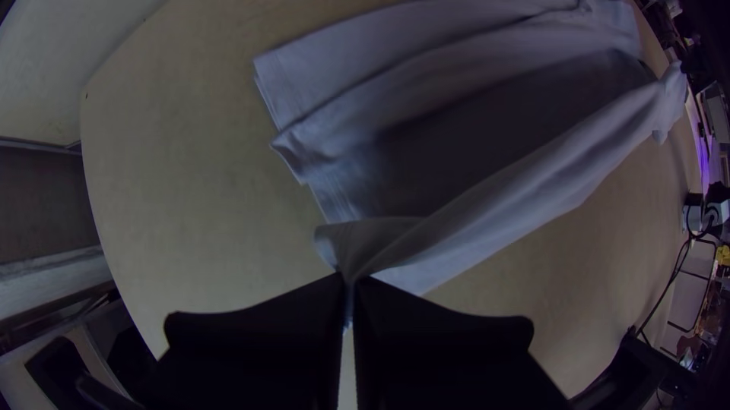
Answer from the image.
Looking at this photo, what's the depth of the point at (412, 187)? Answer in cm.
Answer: 19.4 cm
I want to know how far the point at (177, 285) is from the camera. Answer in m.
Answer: 0.216 m
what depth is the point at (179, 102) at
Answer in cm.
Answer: 20.9 cm
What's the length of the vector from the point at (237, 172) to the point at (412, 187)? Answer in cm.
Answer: 14.4 cm
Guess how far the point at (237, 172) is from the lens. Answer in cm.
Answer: 20.9 cm
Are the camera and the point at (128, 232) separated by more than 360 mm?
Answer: Nope
